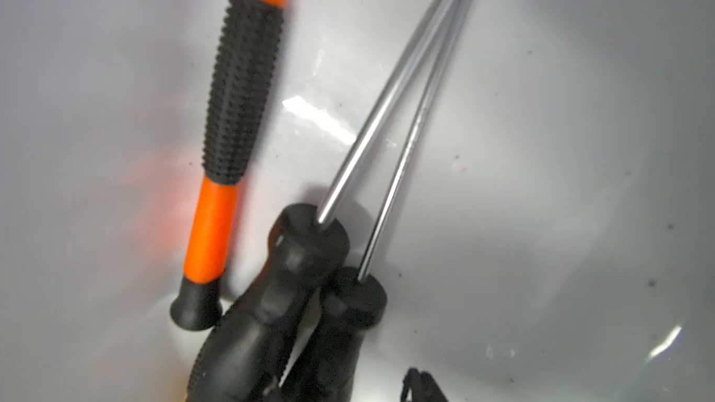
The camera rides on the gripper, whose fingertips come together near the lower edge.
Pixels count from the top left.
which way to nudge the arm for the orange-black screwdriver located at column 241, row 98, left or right left
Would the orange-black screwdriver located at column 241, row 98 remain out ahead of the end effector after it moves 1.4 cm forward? yep
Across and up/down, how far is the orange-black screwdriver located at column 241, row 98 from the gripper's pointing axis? 2.6 cm to the left, then 6.9 cm up
